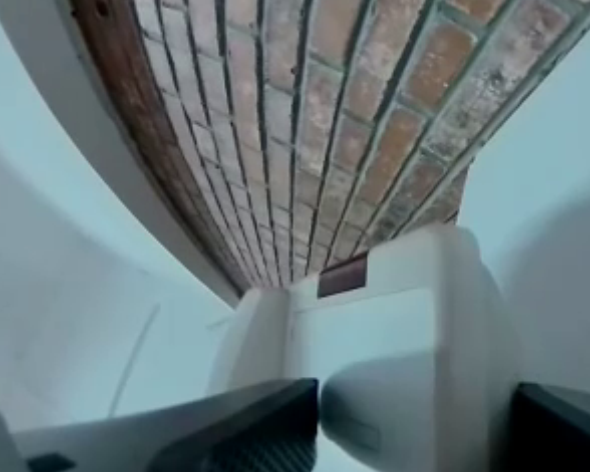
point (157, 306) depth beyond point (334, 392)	2.53 m.
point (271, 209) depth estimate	0.78 m.
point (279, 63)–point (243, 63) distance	0.06 m.
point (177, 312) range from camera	2.61 m.
